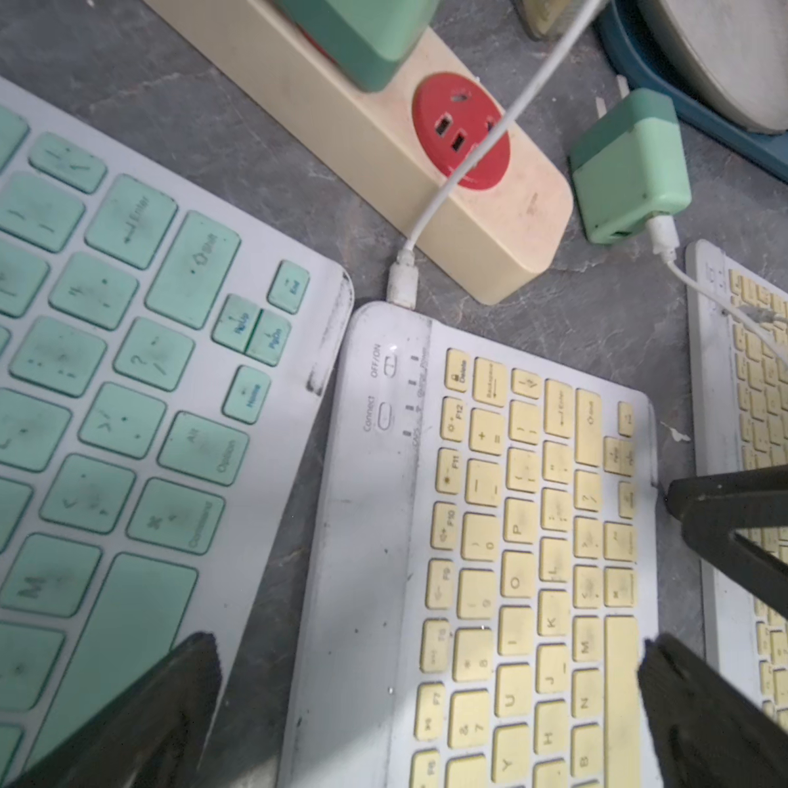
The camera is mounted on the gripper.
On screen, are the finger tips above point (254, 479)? No.
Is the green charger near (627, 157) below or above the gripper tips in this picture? Above.
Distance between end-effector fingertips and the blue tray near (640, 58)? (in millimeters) 299 millimeters.
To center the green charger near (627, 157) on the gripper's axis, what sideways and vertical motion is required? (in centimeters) Right by 8.2 centimeters, then up by 8.9 centimeters.
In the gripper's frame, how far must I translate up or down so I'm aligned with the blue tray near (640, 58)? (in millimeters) Up by 136 millimeters.
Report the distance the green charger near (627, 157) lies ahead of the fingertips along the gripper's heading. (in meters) 0.146 meters.
